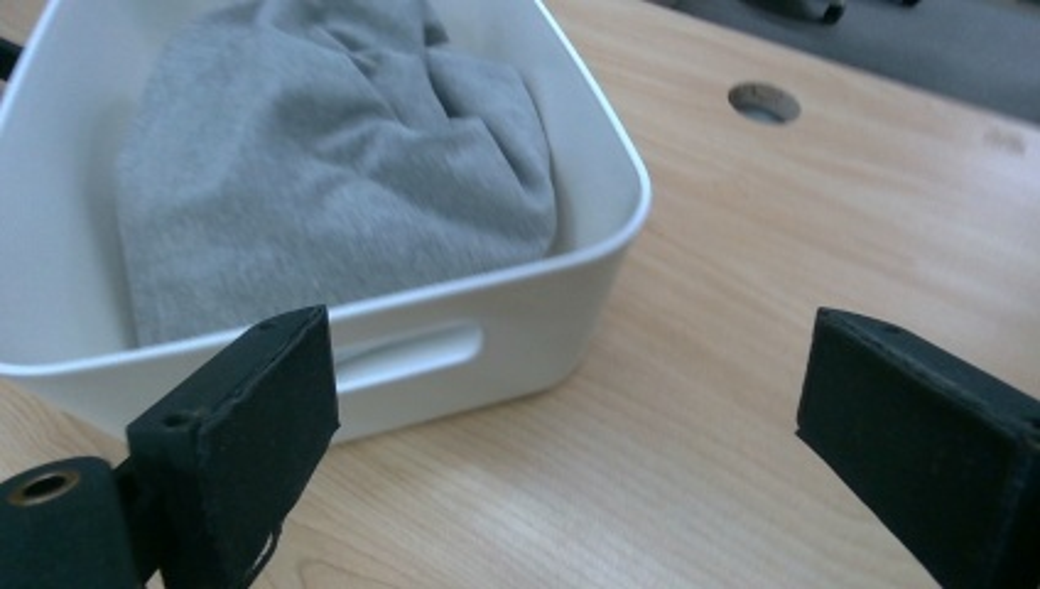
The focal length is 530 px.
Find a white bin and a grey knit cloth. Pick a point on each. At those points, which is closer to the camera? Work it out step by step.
White bin: at (467, 342), depth: about 18.3 cm
Grey knit cloth: at (334, 165), depth: about 21.5 cm
Comparison: 18.3 < 21.5
Answer: white bin
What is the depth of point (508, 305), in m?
0.163
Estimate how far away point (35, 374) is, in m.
0.136
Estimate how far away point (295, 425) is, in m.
0.077
